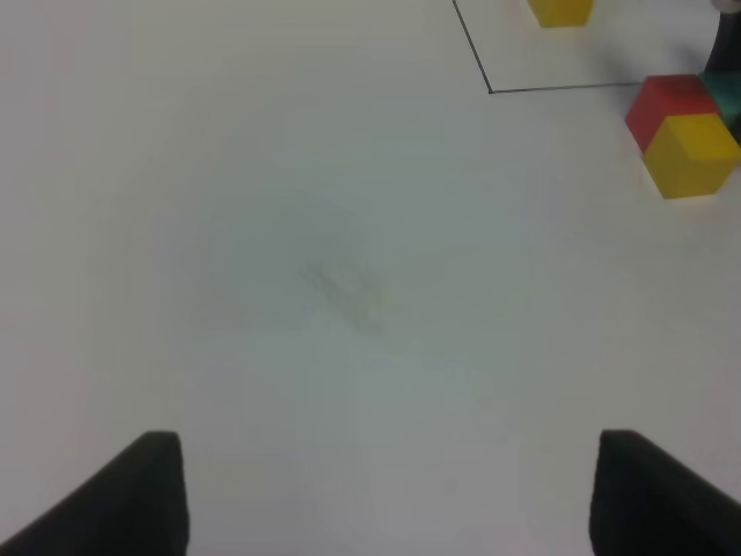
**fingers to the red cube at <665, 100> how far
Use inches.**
About 15.3 in from the red cube at <665, 100>.

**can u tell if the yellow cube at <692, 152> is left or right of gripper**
Right, that's it.

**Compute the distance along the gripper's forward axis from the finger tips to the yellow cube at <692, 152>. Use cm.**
Approximately 31.3 cm.

